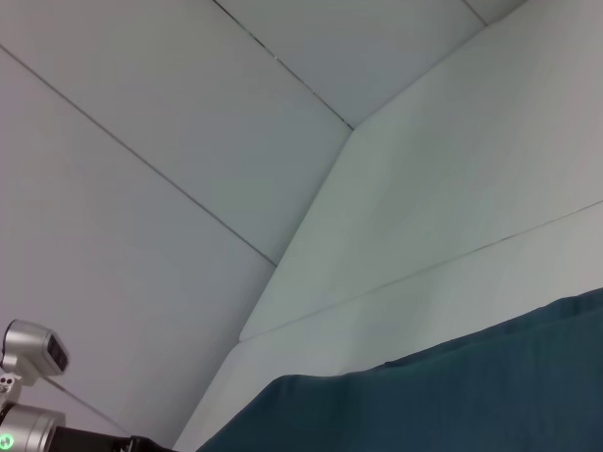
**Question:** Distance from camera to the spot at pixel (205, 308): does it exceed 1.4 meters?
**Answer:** Nope.

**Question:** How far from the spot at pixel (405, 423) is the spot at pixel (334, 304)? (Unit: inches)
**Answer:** 12.1

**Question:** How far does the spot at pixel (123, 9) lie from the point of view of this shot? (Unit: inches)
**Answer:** 45.1

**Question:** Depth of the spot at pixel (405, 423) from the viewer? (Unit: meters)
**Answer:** 0.486

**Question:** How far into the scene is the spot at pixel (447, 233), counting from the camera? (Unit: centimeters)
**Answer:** 66.0

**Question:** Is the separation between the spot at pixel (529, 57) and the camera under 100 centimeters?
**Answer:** Yep.

